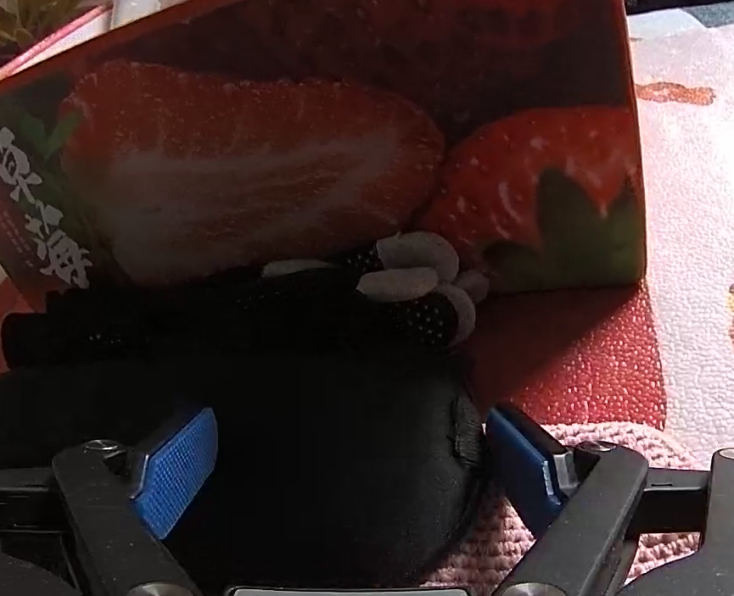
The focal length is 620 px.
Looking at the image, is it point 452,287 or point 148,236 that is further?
point 148,236

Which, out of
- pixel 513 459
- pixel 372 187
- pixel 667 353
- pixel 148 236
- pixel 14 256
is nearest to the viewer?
pixel 513 459

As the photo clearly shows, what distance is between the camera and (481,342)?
214 millimetres

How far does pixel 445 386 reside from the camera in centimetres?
17.0

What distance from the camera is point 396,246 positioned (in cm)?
21.2

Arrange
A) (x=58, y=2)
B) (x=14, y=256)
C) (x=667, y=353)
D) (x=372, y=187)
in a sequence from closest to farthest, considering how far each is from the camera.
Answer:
(x=667, y=353), (x=372, y=187), (x=14, y=256), (x=58, y=2)

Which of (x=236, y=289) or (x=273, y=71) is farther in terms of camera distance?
(x=236, y=289)

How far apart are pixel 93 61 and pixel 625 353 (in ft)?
0.670

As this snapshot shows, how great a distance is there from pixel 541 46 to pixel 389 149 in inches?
2.30

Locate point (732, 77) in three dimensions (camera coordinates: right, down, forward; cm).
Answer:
(20.5, -12.0, 29.6)

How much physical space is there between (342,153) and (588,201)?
0.262 feet

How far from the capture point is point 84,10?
0.707 m

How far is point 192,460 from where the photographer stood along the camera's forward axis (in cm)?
11.6

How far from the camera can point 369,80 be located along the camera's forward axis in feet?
0.590

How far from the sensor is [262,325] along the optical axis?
209mm

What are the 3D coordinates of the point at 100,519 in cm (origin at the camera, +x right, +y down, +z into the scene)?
(-3.4, 2.9, 7.3)

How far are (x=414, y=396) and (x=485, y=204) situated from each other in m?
0.072

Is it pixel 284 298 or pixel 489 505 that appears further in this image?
pixel 284 298

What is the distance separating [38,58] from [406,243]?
0.856ft

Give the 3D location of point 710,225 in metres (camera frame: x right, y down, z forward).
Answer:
(0.132, -0.026, 0.218)

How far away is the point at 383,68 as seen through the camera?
0.176 metres

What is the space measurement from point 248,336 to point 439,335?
2.48 inches

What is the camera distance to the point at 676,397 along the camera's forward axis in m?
0.170
